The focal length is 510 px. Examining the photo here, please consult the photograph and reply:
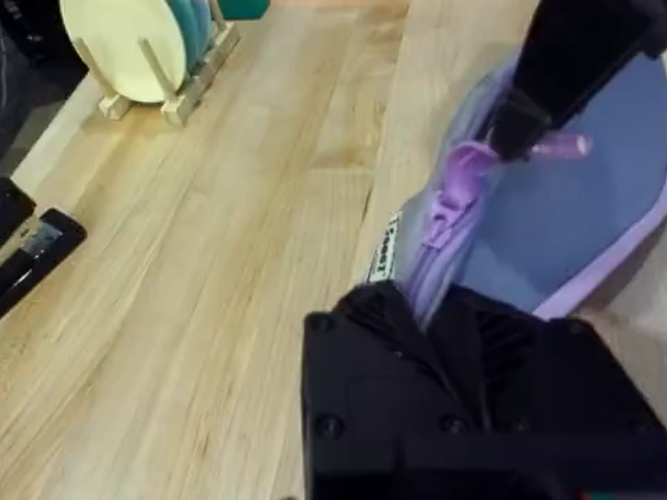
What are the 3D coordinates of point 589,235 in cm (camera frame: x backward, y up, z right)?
(-21.9, 0.6, 10.6)

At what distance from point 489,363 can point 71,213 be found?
0.343 m

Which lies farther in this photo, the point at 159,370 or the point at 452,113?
the point at 452,113

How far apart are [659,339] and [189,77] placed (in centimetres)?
38.2

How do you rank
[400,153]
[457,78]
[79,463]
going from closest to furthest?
[79,463] < [400,153] < [457,78]

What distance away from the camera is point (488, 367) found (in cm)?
15.2

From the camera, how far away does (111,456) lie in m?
0.259

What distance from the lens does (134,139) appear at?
42.3 centimetres

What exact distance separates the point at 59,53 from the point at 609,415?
2.665 m

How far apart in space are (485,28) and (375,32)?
9.1 centimetres

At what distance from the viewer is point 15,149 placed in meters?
1.884

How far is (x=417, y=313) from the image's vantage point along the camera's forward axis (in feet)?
0.605

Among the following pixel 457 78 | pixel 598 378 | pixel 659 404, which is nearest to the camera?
pixel 598 378

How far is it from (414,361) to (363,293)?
0.034 m

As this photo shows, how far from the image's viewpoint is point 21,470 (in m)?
0.262

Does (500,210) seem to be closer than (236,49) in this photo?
Yes

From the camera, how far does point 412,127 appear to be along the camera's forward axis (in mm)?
370

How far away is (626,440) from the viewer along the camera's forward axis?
10.8cm

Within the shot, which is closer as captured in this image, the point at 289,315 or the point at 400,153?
the point at 289,315

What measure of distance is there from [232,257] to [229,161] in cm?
9.3

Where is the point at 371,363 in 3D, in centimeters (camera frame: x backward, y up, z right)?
(-14.7, -3.3, 1.1)

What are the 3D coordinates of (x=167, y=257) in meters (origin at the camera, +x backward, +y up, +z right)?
(-0.336, -0.005, -0.113)

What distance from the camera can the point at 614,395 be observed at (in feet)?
0.470
